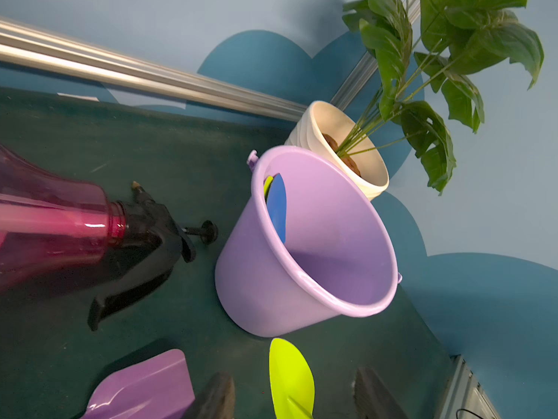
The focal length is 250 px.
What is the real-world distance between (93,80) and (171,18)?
0.458 feet

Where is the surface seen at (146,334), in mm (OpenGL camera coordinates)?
(-145, -129, -276)

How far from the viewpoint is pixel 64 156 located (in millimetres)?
340

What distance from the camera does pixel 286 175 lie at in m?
0.342

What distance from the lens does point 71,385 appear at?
225mm

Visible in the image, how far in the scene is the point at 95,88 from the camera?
1.329 ft

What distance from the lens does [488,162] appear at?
0.531 meters

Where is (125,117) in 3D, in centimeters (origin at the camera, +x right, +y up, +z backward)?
(-24.1, 13.3, -42.6)

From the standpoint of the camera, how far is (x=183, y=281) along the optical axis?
0.329 metres

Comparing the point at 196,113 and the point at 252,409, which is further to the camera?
the point at 196,113

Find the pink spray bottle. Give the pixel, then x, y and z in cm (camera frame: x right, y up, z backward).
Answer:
(19, 227), at (-19.1, -1.3, -19.7)

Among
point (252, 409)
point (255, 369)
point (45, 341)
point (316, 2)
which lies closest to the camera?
point (45, 341)

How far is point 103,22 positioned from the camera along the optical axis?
0.368 m

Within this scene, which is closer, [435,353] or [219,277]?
[219,277]

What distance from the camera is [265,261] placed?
0.233m

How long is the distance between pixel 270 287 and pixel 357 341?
0.288 metres

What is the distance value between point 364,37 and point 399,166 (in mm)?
374

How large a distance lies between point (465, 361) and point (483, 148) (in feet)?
1.639
